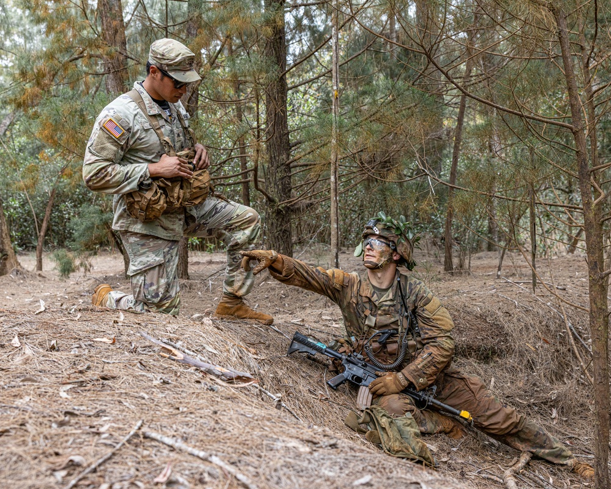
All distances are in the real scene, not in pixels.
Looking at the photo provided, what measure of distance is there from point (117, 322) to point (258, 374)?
1.00 meters

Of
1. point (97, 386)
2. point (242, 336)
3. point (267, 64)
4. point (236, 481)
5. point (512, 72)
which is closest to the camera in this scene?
point (236, 481)

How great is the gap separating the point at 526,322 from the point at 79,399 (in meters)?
4.73

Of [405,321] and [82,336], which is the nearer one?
[82,336]

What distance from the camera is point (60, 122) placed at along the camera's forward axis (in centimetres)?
590

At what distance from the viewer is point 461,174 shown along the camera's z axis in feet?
18.6

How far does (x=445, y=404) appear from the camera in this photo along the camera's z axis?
4223 mm

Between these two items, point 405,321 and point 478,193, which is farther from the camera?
point 478,193

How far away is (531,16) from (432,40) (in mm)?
3358

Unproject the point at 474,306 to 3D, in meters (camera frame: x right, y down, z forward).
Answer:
(1.86, 0.68, 6.03)

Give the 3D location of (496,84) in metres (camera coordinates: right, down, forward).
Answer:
(2.03, -1.70, 5.83)

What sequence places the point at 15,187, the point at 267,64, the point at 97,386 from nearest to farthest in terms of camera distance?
the point at 97,386, the point at 267,64, the point at 15,187

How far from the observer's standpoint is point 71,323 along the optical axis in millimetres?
3635

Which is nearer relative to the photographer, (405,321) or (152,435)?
(152,435)

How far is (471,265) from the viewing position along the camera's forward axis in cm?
938

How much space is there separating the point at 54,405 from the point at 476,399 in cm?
300

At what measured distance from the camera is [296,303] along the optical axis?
6938 mm

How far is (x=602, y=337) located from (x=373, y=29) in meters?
6.19

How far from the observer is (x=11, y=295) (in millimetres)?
8180

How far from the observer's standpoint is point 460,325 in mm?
5691

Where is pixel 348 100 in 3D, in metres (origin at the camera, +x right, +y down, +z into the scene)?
(0.51, -1.70, 6.50)

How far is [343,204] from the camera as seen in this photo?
11.4m

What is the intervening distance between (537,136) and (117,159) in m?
2.99
